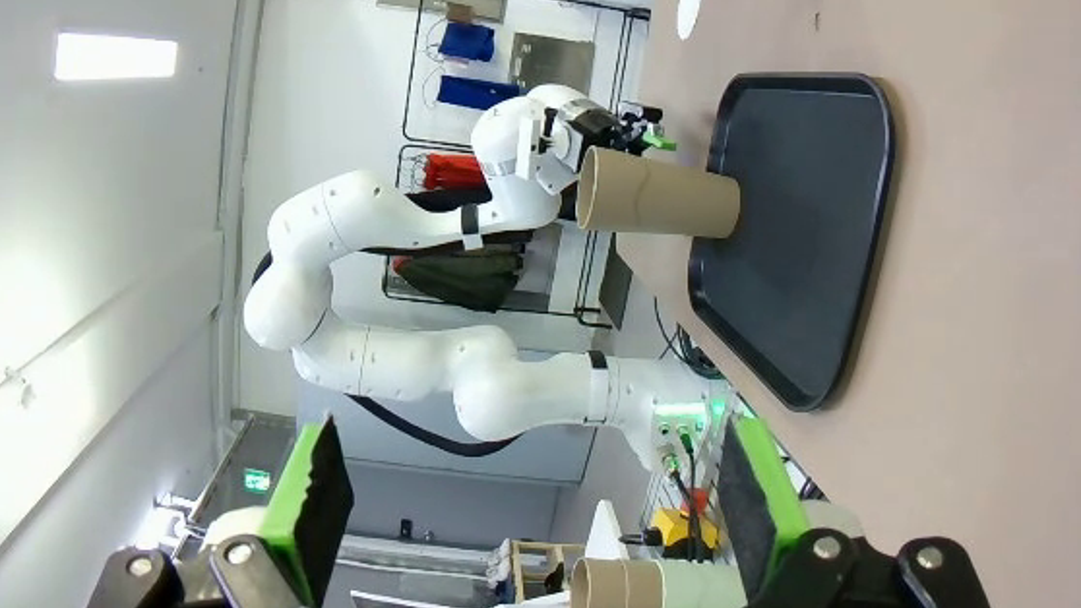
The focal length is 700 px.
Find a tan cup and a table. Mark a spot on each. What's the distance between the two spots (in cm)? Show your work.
Tan cup: pixel (657, 198), depth ≈ 67.5 cm
Table: pixel (996, 152), depth ≈ 33.2 cm
Gap in the image plane ≈ 13.7 cm
Depth gap = 67.5 − 33.2 = 34.3 cm
Total distance = √(gap in the image plane² + depth gap²) = √(13.7² + 34.3²) = 36.9 cm
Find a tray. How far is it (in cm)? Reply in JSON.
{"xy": [814, 231], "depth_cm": 53.7}
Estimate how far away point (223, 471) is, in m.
4.71
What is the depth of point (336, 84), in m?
4.29
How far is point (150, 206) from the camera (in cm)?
329.5
